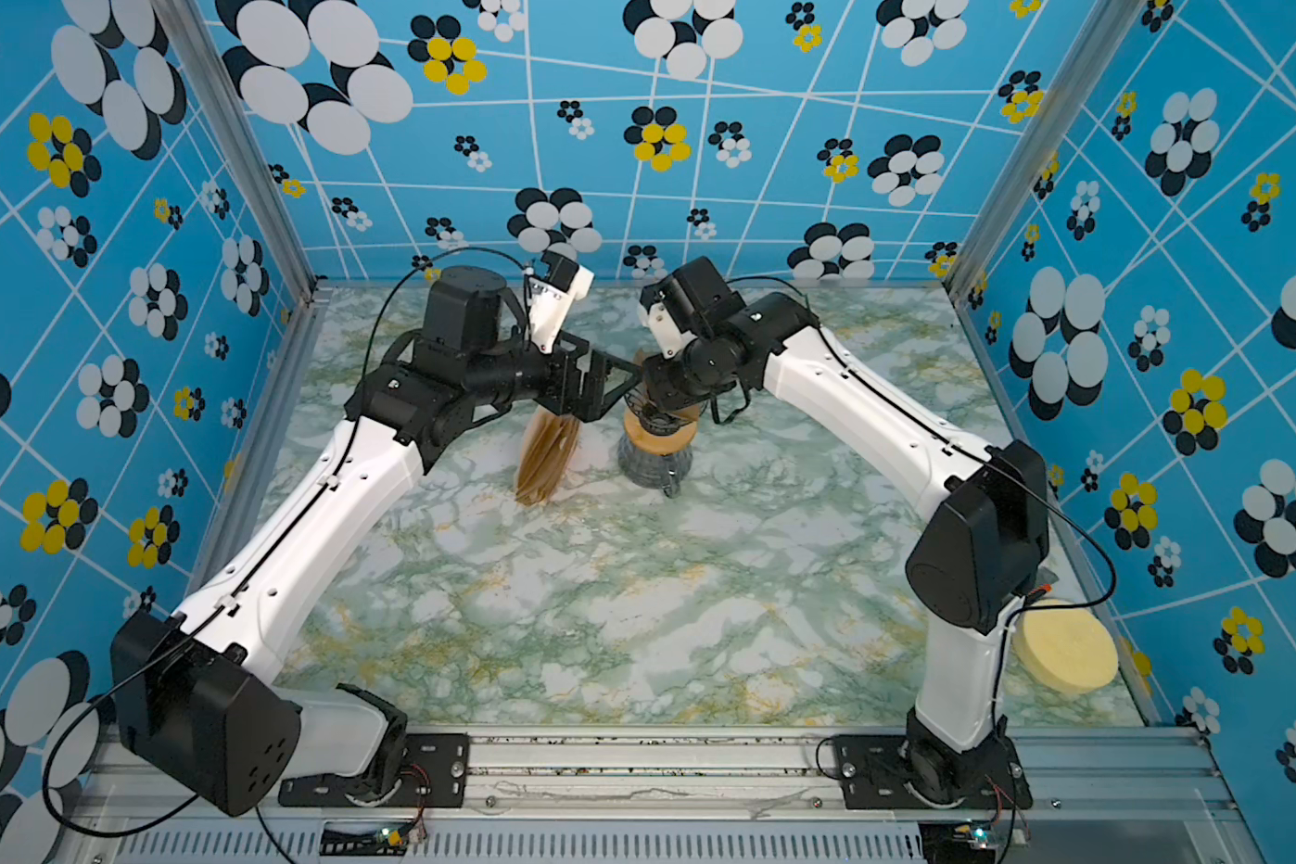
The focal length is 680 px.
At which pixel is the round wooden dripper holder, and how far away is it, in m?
(660, 445), 0.901 m
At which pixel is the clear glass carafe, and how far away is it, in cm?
(667, 472), 90.1 cm
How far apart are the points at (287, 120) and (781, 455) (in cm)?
88.8
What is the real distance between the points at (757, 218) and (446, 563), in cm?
74.5
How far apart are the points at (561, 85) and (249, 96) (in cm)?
45.1
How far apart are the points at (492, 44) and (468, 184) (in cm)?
23.5
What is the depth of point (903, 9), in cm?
90.3
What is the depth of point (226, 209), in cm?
102.9
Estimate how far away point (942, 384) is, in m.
1.091
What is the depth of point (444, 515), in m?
0.953
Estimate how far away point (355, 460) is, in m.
0.495
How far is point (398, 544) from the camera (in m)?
0.926
